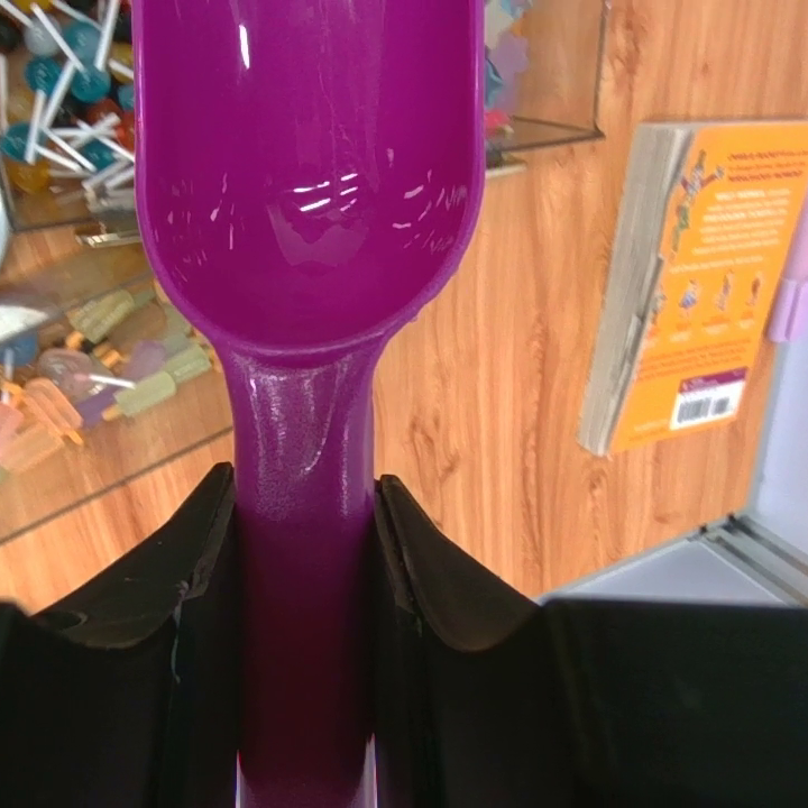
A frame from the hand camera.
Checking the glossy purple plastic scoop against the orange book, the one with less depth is the glossy purple plastic scoop.
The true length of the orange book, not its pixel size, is 195 mm.
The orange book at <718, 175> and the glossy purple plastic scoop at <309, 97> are 366 mm apart.
